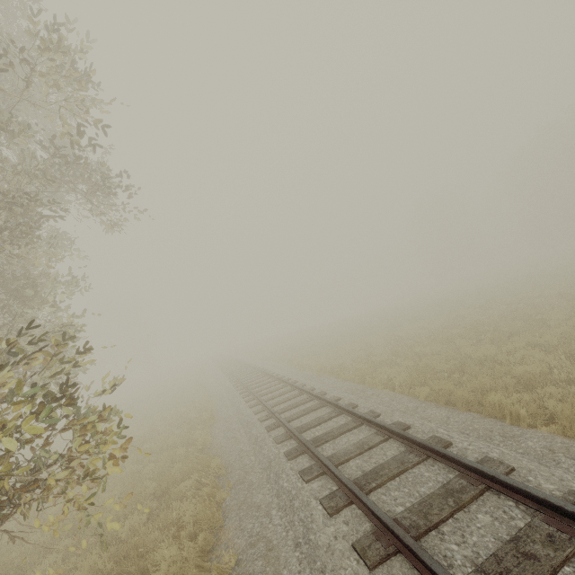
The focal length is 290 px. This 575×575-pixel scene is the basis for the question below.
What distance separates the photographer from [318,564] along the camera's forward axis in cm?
368

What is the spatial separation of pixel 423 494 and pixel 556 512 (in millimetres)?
1494

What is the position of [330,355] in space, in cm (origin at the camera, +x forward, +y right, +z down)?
(1886, 280, 445)

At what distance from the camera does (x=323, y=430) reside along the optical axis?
287 inches

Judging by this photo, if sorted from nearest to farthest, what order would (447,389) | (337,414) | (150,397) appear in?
1. (447,389)
2. (337,414)
3. (150,397)

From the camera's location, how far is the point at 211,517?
5.36 meters

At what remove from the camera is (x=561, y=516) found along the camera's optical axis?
3.12 metres

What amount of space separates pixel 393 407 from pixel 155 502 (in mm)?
6421

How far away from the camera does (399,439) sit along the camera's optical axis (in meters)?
5.64

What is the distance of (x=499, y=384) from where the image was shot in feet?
23.7

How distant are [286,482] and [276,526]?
954 mm

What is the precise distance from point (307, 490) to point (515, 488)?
311 cm

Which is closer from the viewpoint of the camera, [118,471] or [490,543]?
[490,543]

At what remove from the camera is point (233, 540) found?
482 centimetres

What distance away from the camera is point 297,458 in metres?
6.33

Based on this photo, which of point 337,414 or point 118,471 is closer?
point 118,471

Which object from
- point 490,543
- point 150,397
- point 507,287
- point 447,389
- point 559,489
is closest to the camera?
point 490,543

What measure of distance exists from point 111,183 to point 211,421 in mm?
9714

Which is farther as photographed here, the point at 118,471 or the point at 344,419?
the point at 344,419

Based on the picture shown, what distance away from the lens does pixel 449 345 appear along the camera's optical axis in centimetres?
1251

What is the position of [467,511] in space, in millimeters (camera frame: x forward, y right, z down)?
(3646, 2285, 2843)

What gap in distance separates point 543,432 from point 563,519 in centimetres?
248
